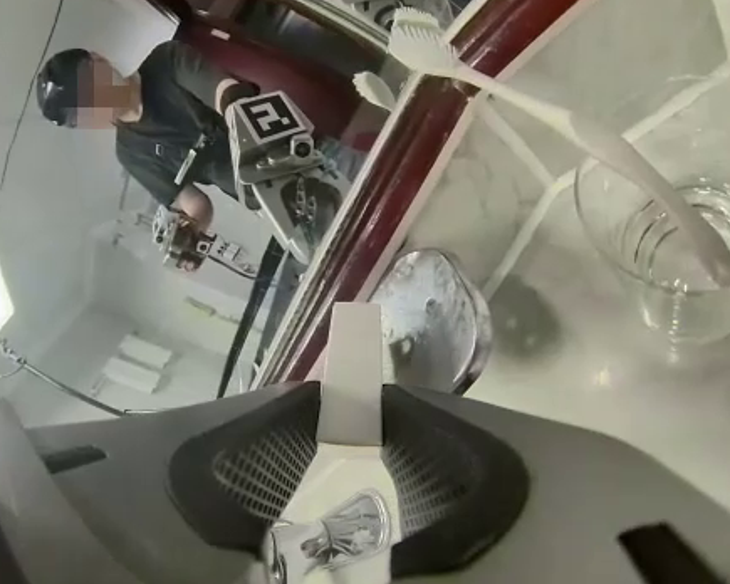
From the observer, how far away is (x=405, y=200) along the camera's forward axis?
0.142 m

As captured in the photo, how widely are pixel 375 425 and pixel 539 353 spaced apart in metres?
0.119

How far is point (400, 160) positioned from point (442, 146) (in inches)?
1.03

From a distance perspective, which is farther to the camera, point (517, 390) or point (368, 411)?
point (517, 390)

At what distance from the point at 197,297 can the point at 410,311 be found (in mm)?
1921

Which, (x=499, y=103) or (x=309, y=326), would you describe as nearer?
(x=499, y=103)

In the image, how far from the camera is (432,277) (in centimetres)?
13.5

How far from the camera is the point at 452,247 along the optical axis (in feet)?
0.552

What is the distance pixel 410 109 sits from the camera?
117mm

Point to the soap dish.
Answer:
(438, 312)

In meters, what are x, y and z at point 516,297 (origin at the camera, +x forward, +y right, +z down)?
(0.176, 0.113, 0.007)

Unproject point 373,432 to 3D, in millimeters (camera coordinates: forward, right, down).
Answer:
(103, 4, 60)

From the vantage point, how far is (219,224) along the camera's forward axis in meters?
1.949

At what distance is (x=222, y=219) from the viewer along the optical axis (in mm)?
1943

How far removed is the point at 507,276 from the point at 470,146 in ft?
0.344

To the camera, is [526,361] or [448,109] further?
[526,361]

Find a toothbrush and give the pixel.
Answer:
[697, 235]

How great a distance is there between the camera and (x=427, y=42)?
7.2 centimetres

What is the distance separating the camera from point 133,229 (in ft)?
4.603
